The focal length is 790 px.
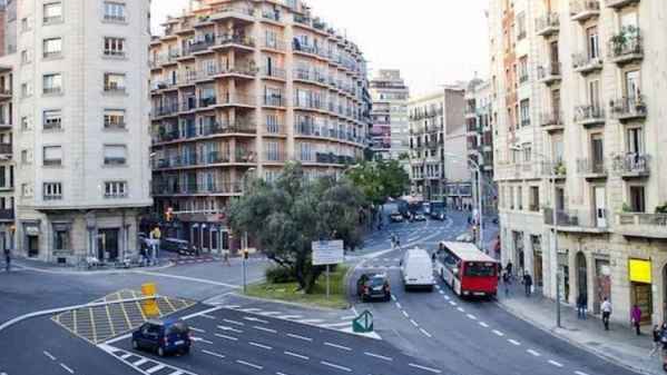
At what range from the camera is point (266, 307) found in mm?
50987

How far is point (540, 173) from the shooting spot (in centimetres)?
5388

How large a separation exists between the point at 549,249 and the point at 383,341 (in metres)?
18.2

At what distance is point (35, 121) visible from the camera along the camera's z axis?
77182 millimetres

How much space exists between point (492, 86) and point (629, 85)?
2461 cm

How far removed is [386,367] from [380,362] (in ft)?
3.71

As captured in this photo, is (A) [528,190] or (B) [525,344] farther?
(A) [528,190]

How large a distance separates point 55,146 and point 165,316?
34253 mm

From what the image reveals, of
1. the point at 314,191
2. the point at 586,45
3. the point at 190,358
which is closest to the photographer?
the point at 190,358

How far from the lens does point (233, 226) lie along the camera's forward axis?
181 ft

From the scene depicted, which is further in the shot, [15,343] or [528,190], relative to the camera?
[528,190]

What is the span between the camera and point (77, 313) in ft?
163

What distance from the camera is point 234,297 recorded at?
181ft

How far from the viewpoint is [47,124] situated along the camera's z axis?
76563 mm

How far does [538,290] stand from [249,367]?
92.4 feet

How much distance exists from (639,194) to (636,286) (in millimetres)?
5119

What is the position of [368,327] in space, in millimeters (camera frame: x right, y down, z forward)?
(1794, 7147, 40752)

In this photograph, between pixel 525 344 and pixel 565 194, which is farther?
pixel 565 194

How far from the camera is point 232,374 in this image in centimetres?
3363

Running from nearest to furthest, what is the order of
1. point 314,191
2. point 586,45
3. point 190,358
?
point 190,358, point 586,45, point 314,191

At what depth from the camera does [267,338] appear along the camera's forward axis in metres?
41.3

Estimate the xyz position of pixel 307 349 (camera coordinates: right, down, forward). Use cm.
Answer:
(-119, 773, 3824)

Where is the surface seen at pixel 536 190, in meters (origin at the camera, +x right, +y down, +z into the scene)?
(14.78, 0.24, 56.87)
